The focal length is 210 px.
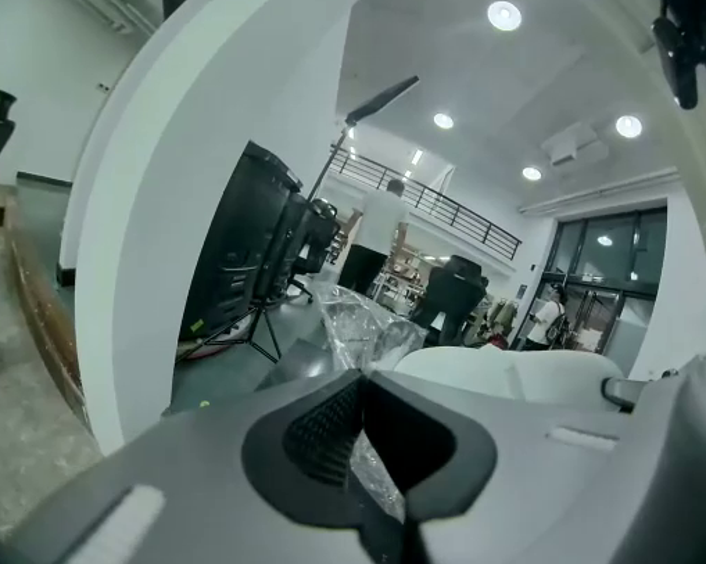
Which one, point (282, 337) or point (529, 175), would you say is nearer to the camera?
point (282, 337)

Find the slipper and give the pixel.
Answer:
[511, 369]

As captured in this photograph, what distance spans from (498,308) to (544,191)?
3.76 m

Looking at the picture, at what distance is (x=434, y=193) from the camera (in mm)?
5764

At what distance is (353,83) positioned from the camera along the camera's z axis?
4.46 m

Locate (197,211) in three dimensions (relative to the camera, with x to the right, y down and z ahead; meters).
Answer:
(-0.374, -0.164, 0.420)

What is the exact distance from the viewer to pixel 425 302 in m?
1.89

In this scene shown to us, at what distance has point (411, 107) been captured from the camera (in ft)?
14.65

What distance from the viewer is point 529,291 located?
4608 millimetres

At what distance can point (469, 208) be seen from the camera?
5.73m

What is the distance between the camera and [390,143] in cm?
601.4

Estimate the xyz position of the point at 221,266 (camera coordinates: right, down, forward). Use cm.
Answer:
(-56.8, -5.9, 82.1)

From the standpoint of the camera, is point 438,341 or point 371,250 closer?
point 438,341

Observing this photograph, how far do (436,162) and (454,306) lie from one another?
6288 millimetres

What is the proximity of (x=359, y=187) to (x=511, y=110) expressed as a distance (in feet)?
14.46

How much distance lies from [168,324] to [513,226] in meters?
7.85

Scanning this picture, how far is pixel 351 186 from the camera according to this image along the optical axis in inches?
232.46

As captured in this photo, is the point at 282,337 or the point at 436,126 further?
the point at 436,126
